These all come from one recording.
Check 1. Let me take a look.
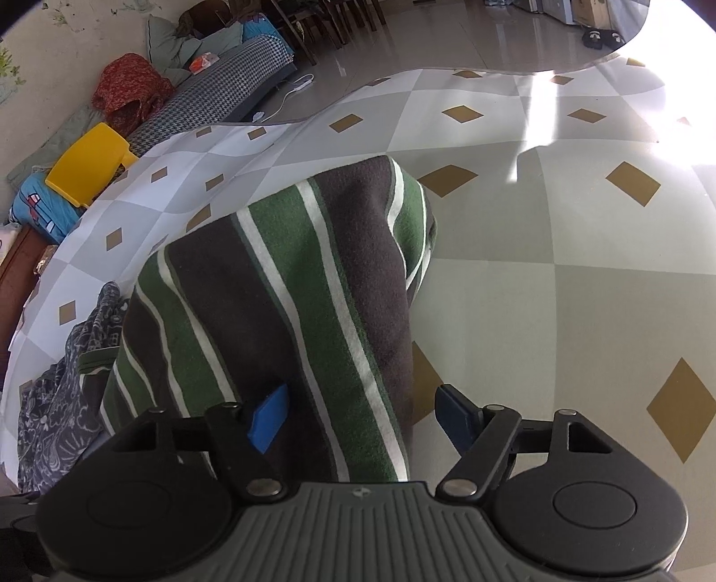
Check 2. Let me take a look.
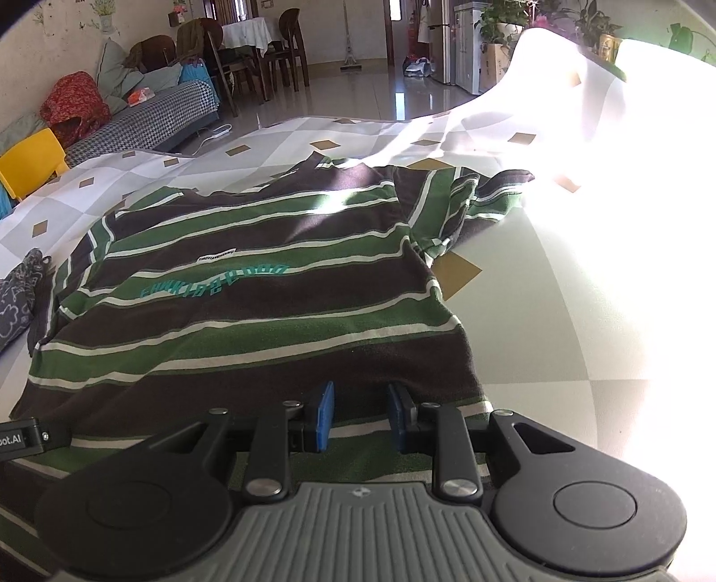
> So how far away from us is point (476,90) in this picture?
It's 1.866 m away.
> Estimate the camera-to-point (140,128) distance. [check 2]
1.133 m.
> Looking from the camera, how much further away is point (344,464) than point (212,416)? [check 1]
Estimated 0.052 m.
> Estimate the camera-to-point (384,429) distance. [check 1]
Estimated at 0.133 m.
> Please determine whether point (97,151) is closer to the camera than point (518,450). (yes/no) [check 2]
No
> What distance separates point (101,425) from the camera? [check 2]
Depth: 0.155 m.
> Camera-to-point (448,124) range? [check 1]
It's roughly 0.367 m from the lens.
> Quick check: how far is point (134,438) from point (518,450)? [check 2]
0.193 m
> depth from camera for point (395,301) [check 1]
Estimated at 0.143 m.
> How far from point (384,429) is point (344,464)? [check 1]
Roughly 0.025 m in a straight line.
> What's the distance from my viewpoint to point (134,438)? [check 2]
That's 0.151 m.
